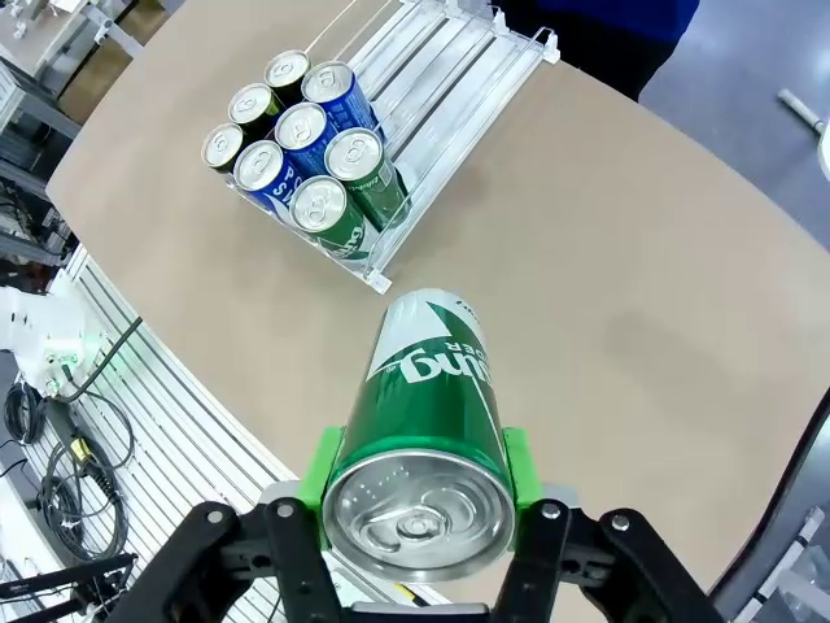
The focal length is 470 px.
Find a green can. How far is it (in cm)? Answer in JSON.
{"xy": [358, 162], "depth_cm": 38.1}
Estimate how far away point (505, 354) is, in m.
0.474
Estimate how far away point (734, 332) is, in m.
0.428
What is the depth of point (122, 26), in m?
1.406
